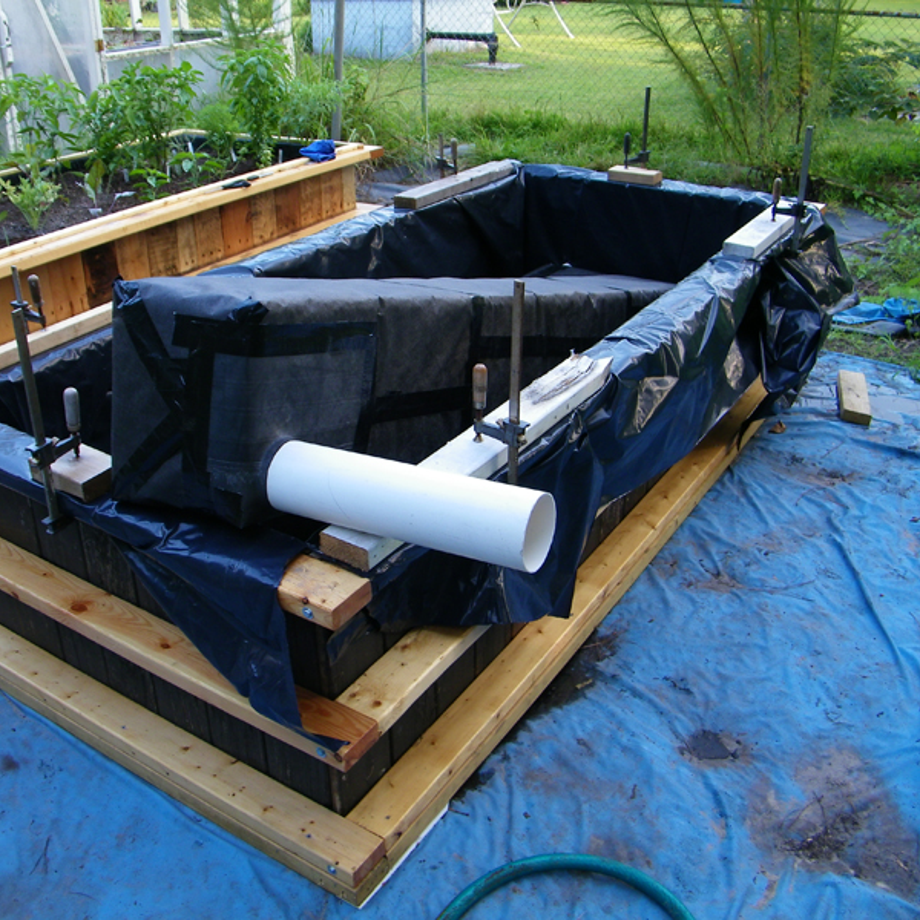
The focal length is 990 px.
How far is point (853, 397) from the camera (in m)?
3.22
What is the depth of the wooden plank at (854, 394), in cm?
324.0
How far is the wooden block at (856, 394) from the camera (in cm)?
324.0
